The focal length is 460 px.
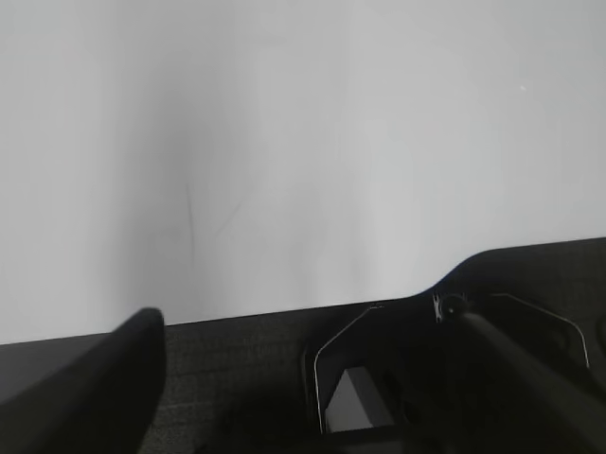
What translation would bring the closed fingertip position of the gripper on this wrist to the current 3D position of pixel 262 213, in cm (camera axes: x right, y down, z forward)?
(-2.8, -3.1, 17.2)

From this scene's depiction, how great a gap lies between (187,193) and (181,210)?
1.1 cm

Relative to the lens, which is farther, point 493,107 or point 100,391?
point 493,107

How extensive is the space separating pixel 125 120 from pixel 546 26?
0.28 metres

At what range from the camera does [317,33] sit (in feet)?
1.01

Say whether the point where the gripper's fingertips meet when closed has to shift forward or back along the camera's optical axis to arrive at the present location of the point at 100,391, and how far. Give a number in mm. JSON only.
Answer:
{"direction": "back", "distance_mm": 35}

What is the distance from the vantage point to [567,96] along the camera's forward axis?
1.006ft

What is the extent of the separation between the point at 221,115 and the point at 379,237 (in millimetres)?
128

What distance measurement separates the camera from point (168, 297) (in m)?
0.28

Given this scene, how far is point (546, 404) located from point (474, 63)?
0.891ft

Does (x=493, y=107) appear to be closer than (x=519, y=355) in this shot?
No

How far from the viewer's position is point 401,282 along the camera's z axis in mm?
290

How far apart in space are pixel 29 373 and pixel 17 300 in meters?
0.04

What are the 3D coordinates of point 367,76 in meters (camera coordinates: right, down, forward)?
(0.042, -0.089, 0.305)

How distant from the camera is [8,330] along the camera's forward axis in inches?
11.04

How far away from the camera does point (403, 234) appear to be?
29.3 centimetres

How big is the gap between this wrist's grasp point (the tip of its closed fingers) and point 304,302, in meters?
0.17

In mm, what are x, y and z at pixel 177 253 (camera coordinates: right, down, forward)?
(-78, 26, 289)

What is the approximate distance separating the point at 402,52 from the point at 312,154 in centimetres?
9.1

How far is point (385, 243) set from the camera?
293 mm

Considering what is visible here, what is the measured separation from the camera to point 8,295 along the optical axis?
0.28m

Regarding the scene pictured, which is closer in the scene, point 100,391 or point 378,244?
point 100,391

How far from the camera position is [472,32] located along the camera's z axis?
12.22 inches

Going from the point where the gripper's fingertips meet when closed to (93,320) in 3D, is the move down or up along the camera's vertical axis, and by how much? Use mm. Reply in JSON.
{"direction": "down", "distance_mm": 34}

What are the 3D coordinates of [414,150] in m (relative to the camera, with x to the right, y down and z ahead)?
(0.072, -0.039, 0.300)
